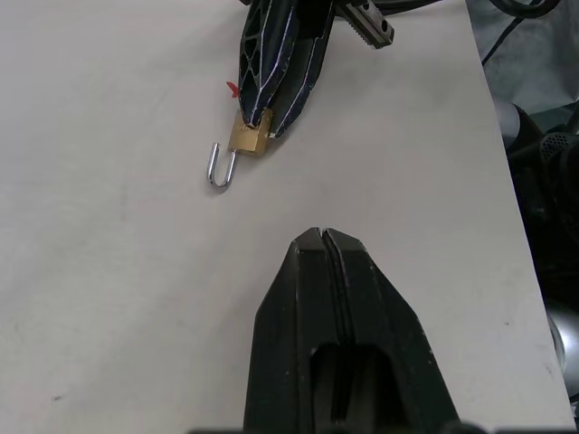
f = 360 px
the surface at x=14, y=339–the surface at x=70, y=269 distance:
32 millimeters
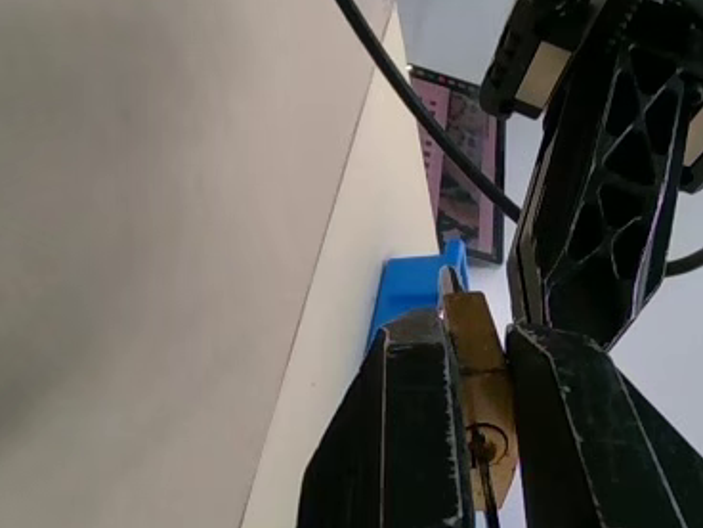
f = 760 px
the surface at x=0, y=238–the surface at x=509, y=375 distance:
151 millimeters
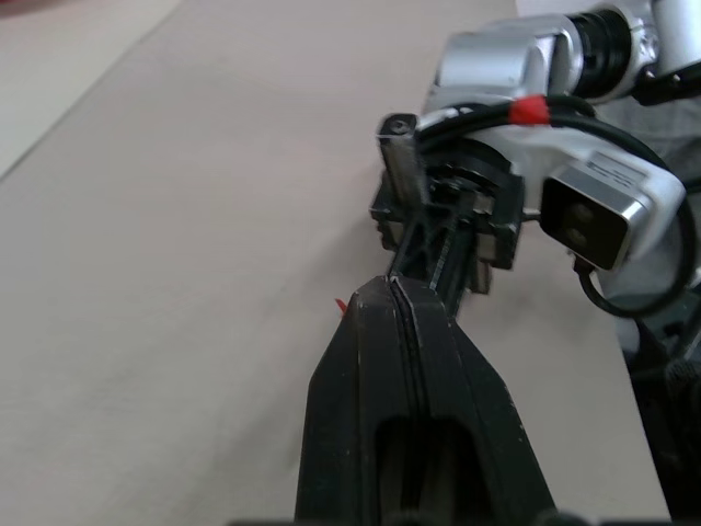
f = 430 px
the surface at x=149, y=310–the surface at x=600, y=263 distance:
208 millimeters
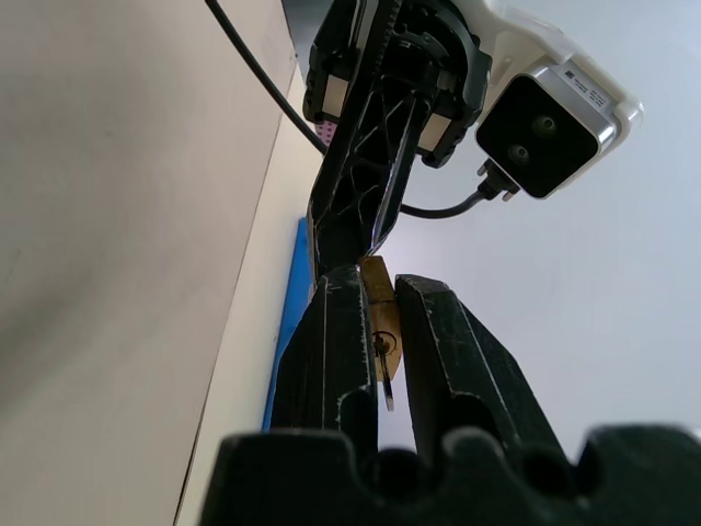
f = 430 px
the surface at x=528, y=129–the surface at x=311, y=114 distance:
80 millimeters
